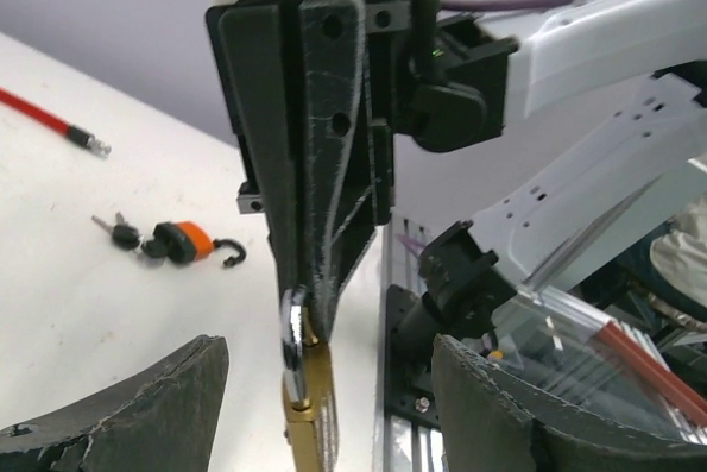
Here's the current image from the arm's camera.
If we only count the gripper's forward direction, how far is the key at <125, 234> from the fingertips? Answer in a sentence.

The approach depth from the fingertips to the key at <125, 234> is about 23.0 cm.

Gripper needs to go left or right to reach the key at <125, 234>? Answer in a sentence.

With respect to the fingers, the key at <125, 234> is located on the left.

